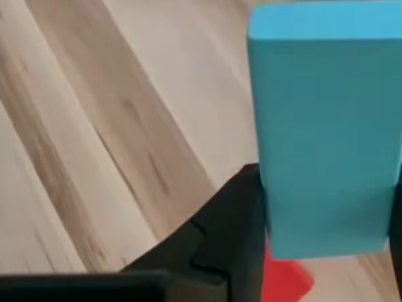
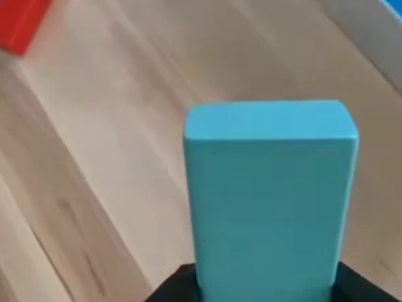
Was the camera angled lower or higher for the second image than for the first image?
Higher.
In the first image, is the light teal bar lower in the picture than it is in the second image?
No.
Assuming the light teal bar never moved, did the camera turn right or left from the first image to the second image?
Right.
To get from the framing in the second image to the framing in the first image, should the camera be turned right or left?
Left.
